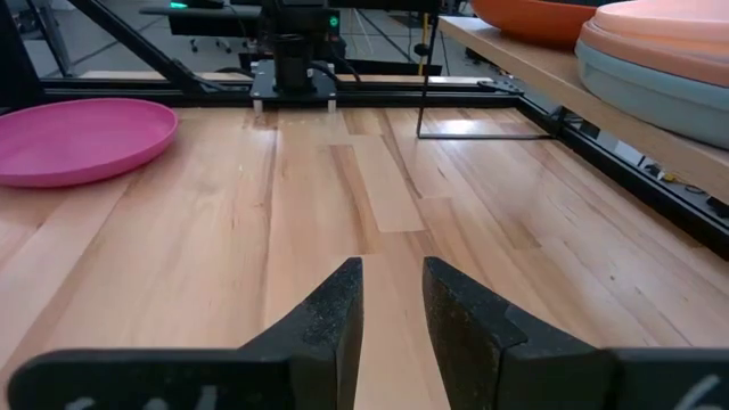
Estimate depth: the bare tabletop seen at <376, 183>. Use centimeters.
38.4 centimeters
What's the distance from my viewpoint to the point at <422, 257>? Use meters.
0.296 meters
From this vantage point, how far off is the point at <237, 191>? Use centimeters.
35.8 centimeters
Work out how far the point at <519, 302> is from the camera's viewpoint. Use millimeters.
263 millimeters
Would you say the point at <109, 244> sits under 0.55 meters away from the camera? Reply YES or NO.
YES
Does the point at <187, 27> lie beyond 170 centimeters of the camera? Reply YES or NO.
NO
